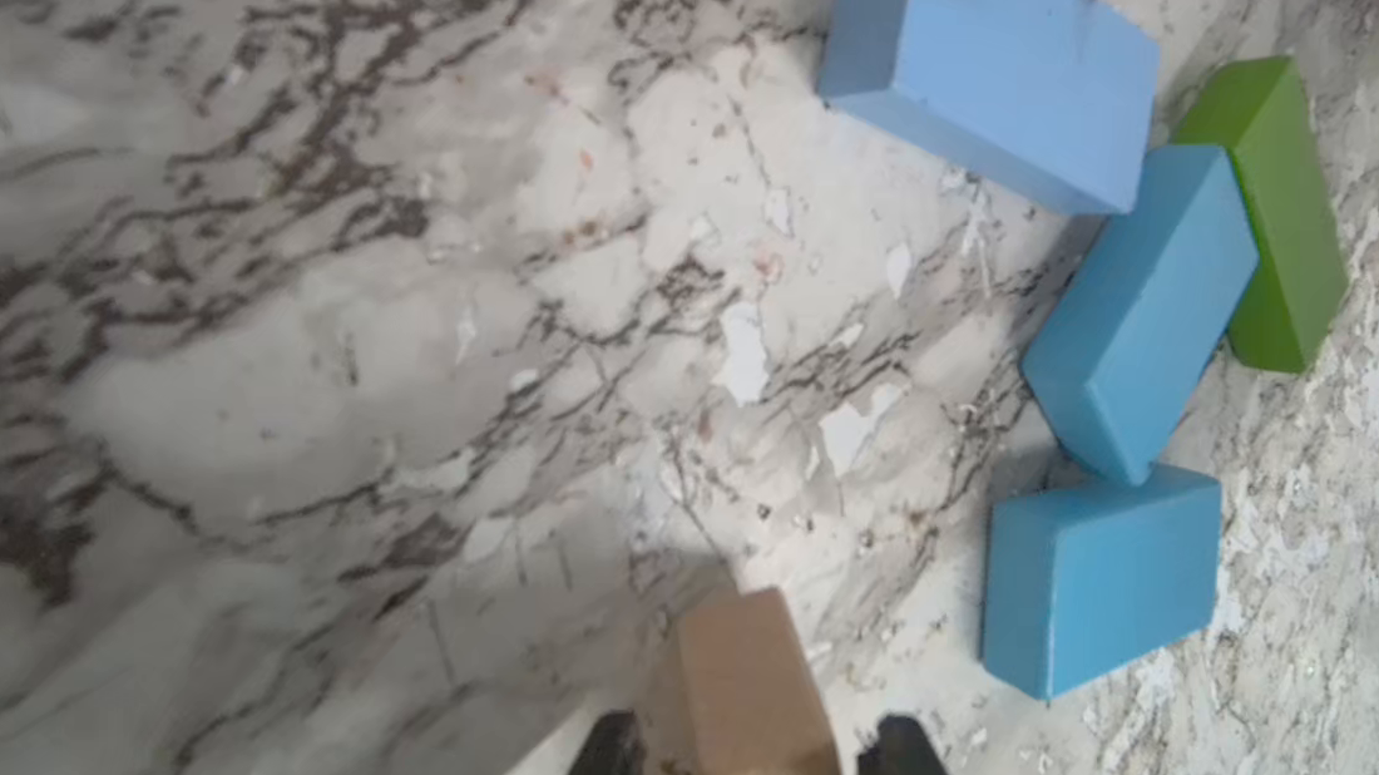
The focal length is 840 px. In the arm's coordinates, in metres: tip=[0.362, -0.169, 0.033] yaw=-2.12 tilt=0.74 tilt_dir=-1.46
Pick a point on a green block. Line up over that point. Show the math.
Green block: at (1271, 213)
Where the gripper would land: (746, 747)
Offset right in the image ≈ 0.136 m
Offset up in the image ≈ 0.057 m
Image right, in the arm's axes = (cos(yaw), sin(yaw)) = (cos(-2.12), sin(-2.12)) = (-0.522, -0.853)
Image up, in the arm's axes = (-sin(yaw), cos(yaw)) = (0.853, -0.522)
Move = offset right * image right + offset up * image up = 0.136 * (-0.522, -0.853) + 0.057 * (0.853, -0.522) = (-0.022, -0.146) m
Target = tip + move = (0.362, -0.169) + (-0.022, -0.146) = (0.340, -0.315) m
Length of the move = sqrt((-0.022)^2 + (-0.146)^2) = 0.148 m
Lined up before moving (within 0.02 m)? 0.148 >= 0.02, so no
